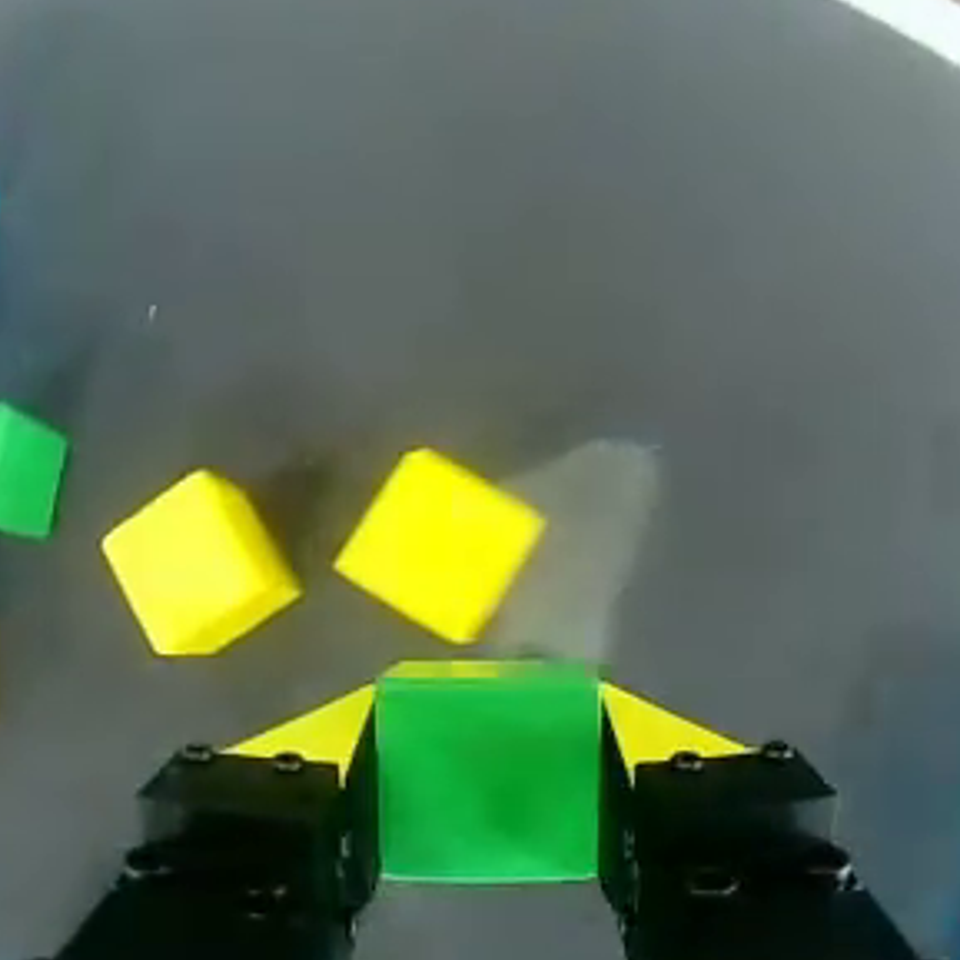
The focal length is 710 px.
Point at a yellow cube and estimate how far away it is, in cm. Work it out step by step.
Position in the image: (443, 539)
Edge pixels: (374, 504), (510, 587)
Apparent size = √((510 − 374)² + (587 − 504)²) = 159 px
Physical size ≈ 3.2 cm
Depth = focal length × physical size ÷ apparent size = 710 × 3.2 ÷ 159 = 14.3 cm
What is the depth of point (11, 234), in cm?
19.1
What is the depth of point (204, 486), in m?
0.141
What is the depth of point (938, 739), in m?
0.152
